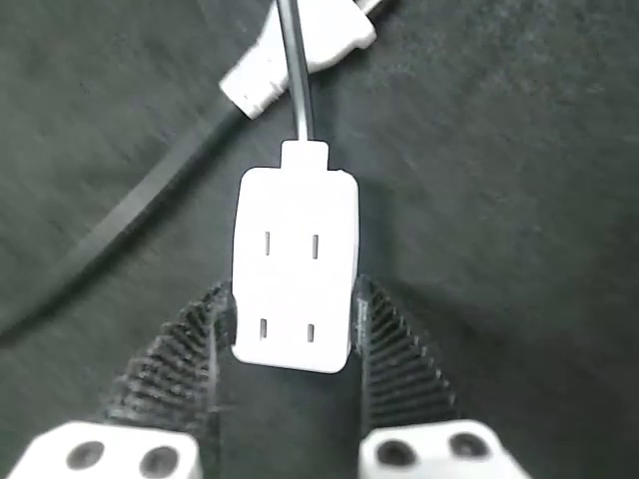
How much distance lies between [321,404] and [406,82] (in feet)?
0.310

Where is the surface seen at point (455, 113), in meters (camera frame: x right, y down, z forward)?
(0.038, -0.032, 0.121)

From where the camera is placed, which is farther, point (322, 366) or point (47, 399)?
point (47, 399)

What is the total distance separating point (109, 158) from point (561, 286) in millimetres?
132

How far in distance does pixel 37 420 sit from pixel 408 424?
0.124 metres

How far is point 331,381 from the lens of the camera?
13.3 centimetres

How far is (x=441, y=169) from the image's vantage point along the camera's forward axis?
0.123 meters

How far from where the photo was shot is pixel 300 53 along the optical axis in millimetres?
112

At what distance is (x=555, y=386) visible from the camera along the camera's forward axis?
0.412 feet

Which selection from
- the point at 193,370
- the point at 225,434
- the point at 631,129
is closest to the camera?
the point at 193,370

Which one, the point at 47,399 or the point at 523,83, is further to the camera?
the point at 47,399

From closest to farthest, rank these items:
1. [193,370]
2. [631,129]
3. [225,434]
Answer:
[193,370] < [631,129] < [225,434]

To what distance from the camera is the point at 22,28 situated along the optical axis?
0.433 ft

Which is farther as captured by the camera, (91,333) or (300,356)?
(91,333)

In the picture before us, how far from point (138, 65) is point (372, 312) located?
0.095 metres

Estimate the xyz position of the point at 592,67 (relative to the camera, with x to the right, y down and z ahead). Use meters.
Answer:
(0.071, -0.042, 0.116)

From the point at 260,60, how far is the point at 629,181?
0.101 metres

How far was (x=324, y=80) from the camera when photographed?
0.124 m

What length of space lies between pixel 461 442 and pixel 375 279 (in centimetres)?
5.6

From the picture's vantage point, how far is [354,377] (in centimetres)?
13.2

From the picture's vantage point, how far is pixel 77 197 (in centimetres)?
13.5

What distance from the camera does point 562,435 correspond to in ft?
0.416

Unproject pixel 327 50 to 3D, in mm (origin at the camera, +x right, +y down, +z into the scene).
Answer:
(4, -47, 116)
